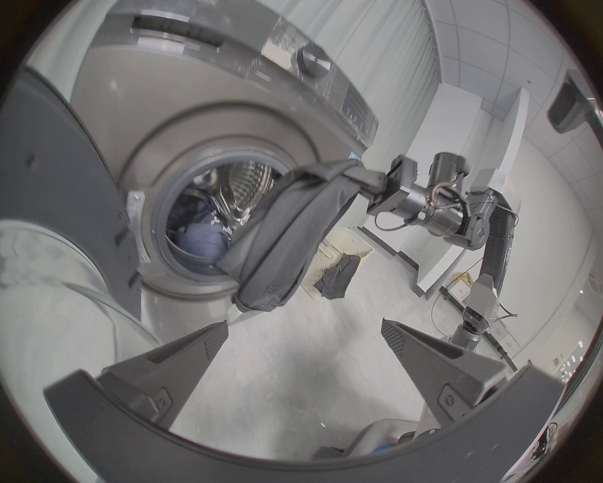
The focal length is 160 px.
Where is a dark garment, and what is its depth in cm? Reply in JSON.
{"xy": [339, 276], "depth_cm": 74.0}
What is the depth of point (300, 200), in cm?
20.4
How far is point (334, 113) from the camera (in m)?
0.27
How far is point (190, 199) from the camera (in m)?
0.50
